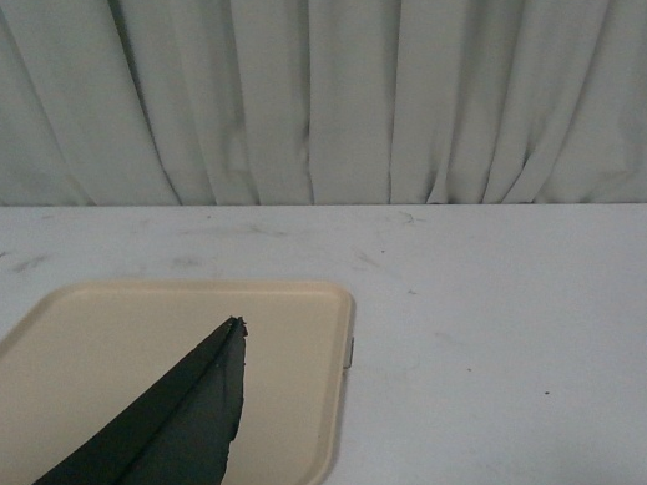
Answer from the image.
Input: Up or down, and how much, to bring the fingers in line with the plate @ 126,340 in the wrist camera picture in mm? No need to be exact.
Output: down by 257 mm
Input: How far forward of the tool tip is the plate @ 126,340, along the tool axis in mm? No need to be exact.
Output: 250 mm
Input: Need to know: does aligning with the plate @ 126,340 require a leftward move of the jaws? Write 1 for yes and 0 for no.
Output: 1
